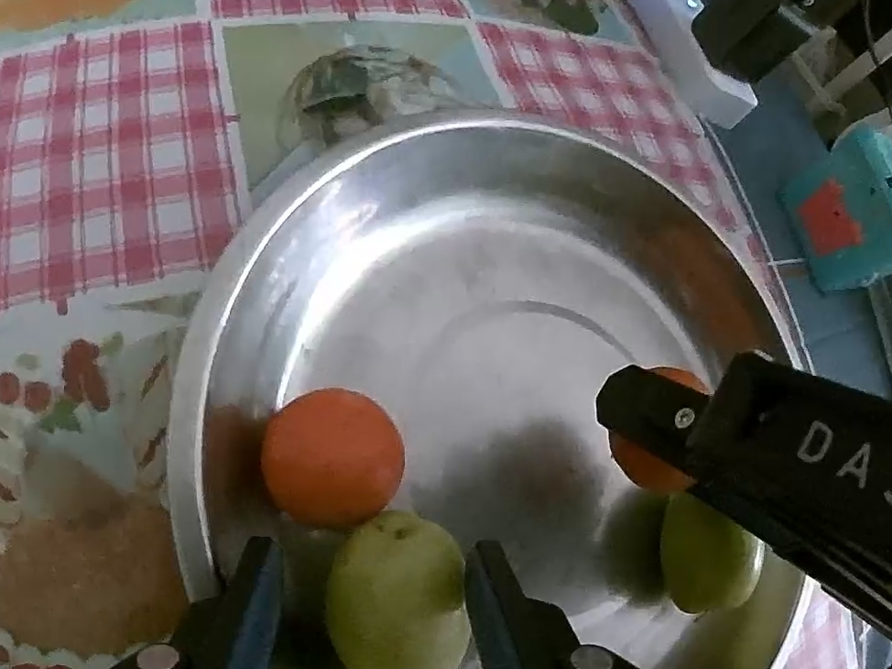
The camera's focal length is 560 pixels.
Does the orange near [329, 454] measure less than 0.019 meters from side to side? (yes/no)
No.

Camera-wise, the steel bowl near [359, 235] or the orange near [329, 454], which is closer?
The orange.

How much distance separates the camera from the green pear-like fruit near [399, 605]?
12.2 centimeters.

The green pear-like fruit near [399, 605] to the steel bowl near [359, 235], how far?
11.0 centimeters.

